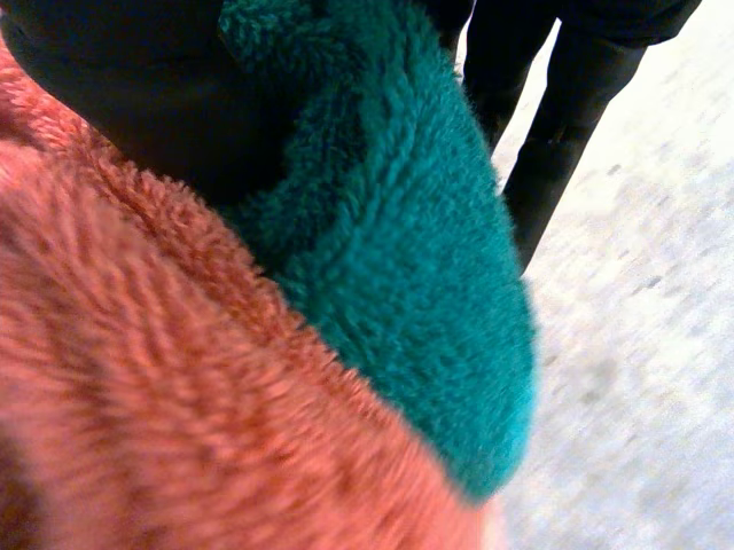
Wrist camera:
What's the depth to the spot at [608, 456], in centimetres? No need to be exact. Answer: 45cm.
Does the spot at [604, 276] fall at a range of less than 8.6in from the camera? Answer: No.
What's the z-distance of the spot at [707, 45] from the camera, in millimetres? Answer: 523mm.
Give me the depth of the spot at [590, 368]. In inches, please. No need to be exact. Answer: 19in.
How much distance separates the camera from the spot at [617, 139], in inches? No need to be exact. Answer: 20in.
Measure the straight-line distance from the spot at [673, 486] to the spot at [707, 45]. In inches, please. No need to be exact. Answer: 19in.
